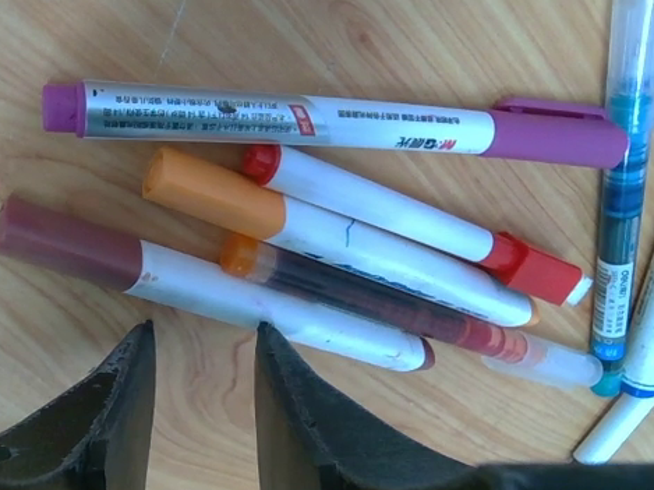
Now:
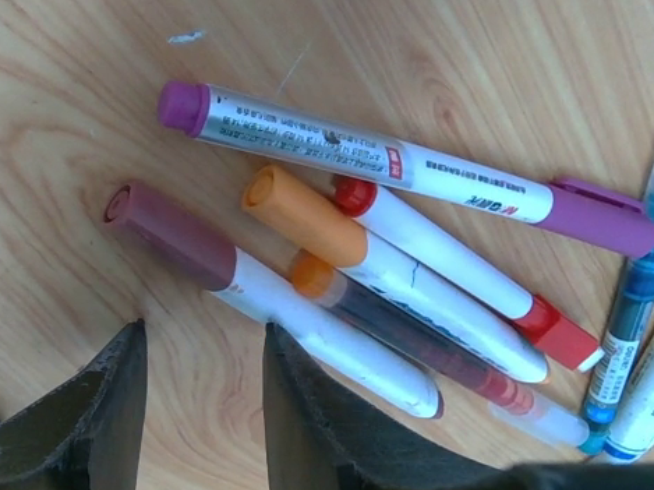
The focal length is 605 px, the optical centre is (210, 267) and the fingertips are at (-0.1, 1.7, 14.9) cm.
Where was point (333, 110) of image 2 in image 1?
[237, 49]
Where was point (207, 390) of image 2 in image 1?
[170, 371]
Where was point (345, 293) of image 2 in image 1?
[277, 265]
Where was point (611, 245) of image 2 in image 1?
[576, 160]
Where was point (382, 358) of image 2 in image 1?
[343, 322]
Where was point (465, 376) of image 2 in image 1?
[438, 331]
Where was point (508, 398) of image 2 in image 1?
[496, 347]
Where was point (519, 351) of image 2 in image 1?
[493, 294]
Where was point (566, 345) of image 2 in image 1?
[545, 280]
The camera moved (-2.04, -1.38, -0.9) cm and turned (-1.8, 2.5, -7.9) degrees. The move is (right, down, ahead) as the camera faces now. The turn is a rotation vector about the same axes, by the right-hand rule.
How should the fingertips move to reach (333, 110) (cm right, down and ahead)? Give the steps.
In image 1: (237, 49)
Lens distortion: small
Without the rotation = (237, 49) rotated by (1.8, -2.5, 7.9) degrees = (242, 32)
Disparity in x = 242 − 333 = -91 px
Pixels from centre = 242 − 210 = 32 px
Depth = (focal length × move right − pixels from centre × move ahead) / disparity = (605 × (-2.04) − 32 × (-0.9)) / (-91) = (-1234.2 − (-28.8)) / (-91) = -1205.4 / (-91) = 13.2 cm
Right of the camera = (x − centre x) × depth / focal length = (333 − 210) × 13.2 / 605 = 2.7 cm
Down from the camera = (y − centre y) × depth / focal length = (110 − 267) × 13.2 / 605 = -3.4 cm
Offset = (right, down, depth) − fingertips = (2.7, -3.4, 13.2) − (-0.1, 1.7, 14.9) = (2.8, -5.1, -1.7) cm
If I closed now, would that point be between the fingertips? no
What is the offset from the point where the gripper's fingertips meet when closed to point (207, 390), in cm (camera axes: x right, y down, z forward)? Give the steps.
In image 1: (170, 371)
Lens distortion: small
Without the rotation = (170, 371) rotated by (1.8, -2.5, 7.9) degrees = (131, 344)
Disparity in x = 131 − 207 = -76 px
Pixels from centre = 131 − 210 = -79 px
Depth = (focal length × move right − pixels from centre × move ahead) / disparity = (605 × (-2.04) − (-79) × (-0.9)) / (-76) = (-1234.2 − 71.1) / (-76) = -1305.3 / (-76) = 17.2 cm
Right of the camera = (x − centre x) × depth / focal length = (207 − 210) × 17.2 / 605 = -0.1 cm
Down from the camera = (y − centre y) × depth / focal length = (390 − 267) × 17.2 / 605 = 3.5 cm
Offset = (right, down, depth) − fingertips = (-0.1, 3.5, 17.2) − (-0.1, 1.7, 14.9) = (0.0, 1.8, 2.3) cm
If I closed now, would that point be between the fingertips? no
